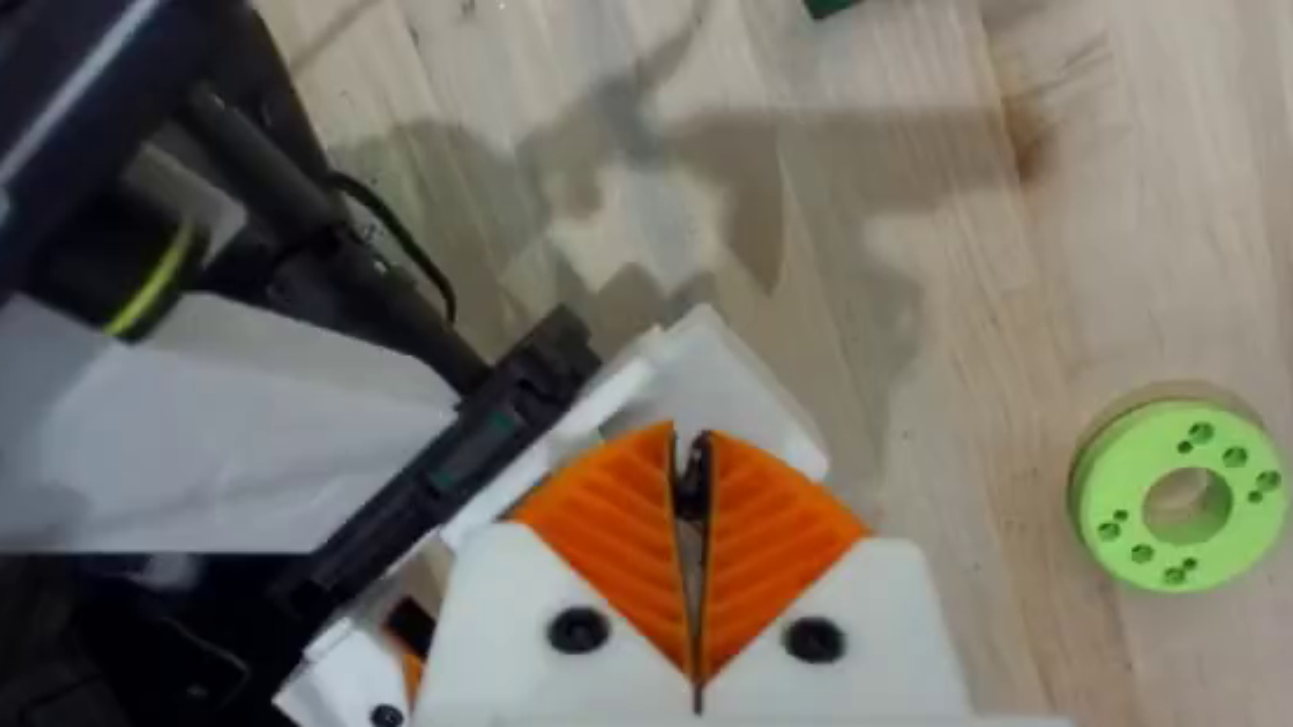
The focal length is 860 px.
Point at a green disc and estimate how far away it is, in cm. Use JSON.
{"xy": [1181, 482], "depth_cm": 39.1}
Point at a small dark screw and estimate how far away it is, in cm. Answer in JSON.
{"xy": [812, 639], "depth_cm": 12.4}
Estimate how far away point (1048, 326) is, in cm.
38.0
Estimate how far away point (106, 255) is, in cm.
10.6
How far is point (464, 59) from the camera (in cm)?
37.0
